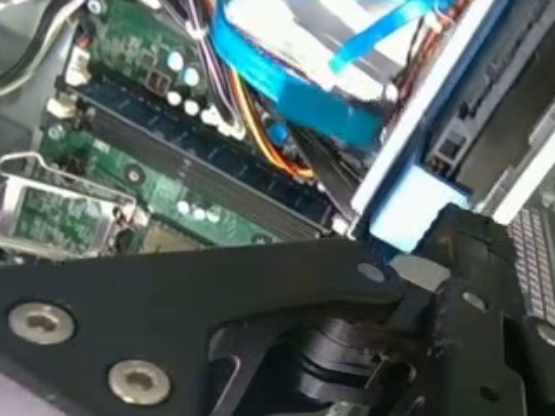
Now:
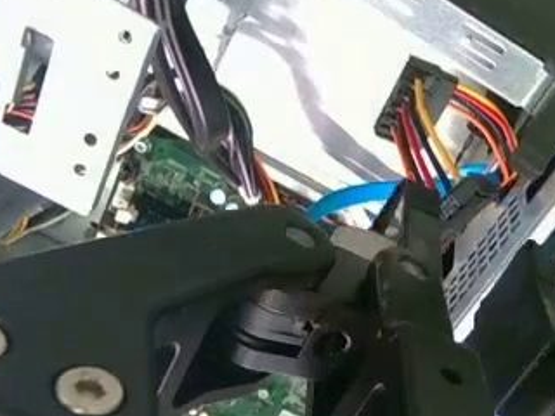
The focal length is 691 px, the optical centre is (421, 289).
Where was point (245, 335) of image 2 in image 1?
on the gripper
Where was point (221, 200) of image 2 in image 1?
[179, 64]
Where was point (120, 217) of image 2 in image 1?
[71, 79]
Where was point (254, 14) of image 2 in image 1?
out of view
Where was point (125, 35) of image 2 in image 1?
out of view
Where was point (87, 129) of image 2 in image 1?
out of view
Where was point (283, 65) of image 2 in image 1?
out of view
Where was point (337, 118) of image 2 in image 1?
out of view
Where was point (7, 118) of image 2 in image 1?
out of view
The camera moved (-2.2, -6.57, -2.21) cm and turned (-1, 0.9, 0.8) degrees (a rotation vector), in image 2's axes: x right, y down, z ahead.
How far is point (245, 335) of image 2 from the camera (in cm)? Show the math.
Match in image 1: it moves with the camera, so can't triangulate
Estimated depth ≈ 10.3 cm
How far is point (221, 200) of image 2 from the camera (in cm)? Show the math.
Match in image 1: (179, 64)
Lens distortion: small
With the camera's turn undone = (179, 64) rotated by (1, -0.9, -0.8) degrees = (162, 53)
Disparity in y = 53 - 200 = -147 px
Pixels from centre = 53 - 289 = -236 px
Depth = (focal length * move down - pixels from centre * move ahead) / disparity = (691 * (-6.57) - (-236) * (-2.21)) / (-147) = (-4539.87 - 521.56) / (-147) = -5061.43 / (-147) = 34.4 cm
